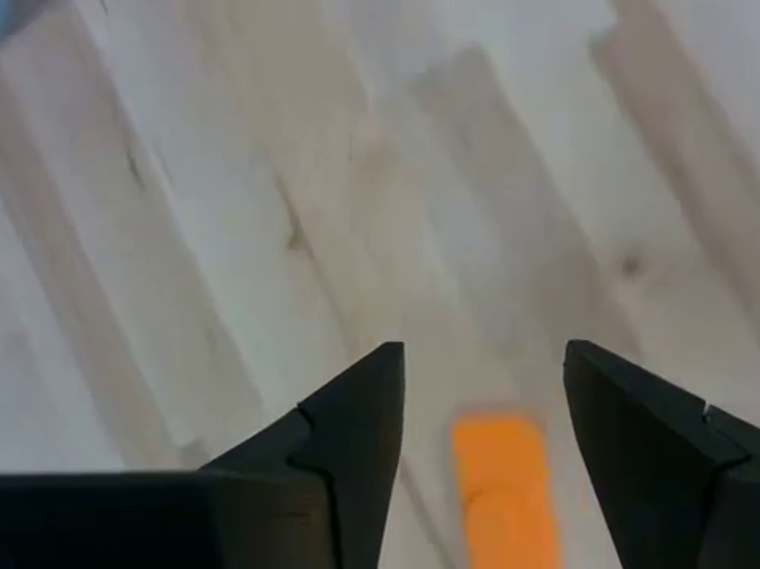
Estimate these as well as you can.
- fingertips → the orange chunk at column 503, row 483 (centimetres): 8.4
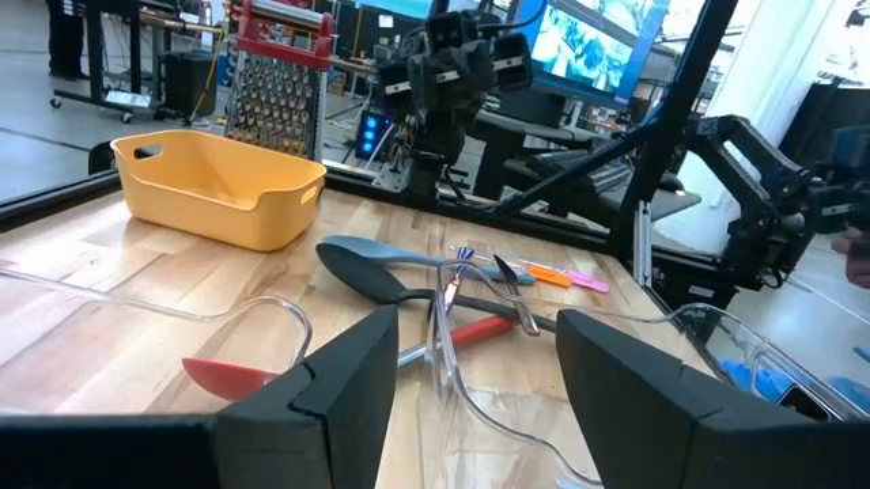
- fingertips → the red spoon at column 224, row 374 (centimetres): 23.6
